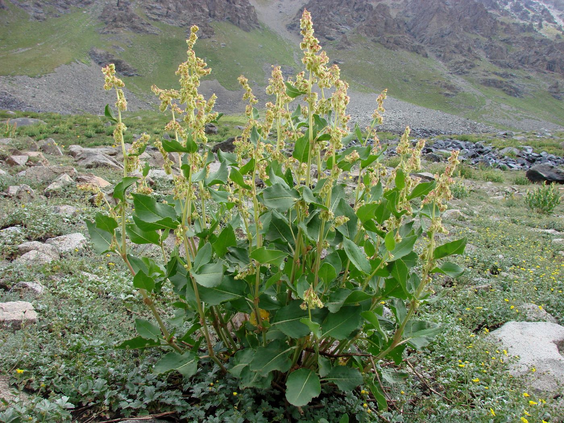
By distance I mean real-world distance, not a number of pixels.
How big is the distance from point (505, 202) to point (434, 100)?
72.6 m

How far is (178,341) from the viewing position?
1988 mm

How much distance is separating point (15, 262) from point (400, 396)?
12.2 ft

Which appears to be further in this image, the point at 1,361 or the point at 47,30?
the point at 47,30

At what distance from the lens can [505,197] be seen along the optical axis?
11.0 metres

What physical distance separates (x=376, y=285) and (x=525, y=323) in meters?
2.56

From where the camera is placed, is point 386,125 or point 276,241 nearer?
point 276,241

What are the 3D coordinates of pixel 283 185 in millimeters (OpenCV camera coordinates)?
(9, -132, 1699)

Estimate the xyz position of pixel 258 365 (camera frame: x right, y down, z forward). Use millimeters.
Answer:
(-115, 761, 1688)

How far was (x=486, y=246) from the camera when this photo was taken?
6.18 m

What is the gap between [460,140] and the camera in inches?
1028

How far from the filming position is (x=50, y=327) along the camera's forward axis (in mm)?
2596

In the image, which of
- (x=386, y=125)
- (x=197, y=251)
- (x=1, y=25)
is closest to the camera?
(x=197, y=251)

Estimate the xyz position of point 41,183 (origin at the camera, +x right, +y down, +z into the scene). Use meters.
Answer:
(-4.73, -0.54, 6.71)

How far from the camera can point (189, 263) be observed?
1.62 m

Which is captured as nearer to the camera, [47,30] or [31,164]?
[31,164]

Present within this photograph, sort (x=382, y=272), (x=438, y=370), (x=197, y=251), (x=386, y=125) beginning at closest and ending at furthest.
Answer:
(x=382, y=272)
(x=197, y=251)
(x=438, y=370)
(x=386, y=125)

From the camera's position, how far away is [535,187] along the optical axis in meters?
12.9

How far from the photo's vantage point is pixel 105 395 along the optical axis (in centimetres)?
195

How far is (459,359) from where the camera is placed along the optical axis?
2.64 m

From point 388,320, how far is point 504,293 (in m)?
2.97

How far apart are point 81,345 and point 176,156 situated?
28.3 ft

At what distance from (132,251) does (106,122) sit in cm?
2033
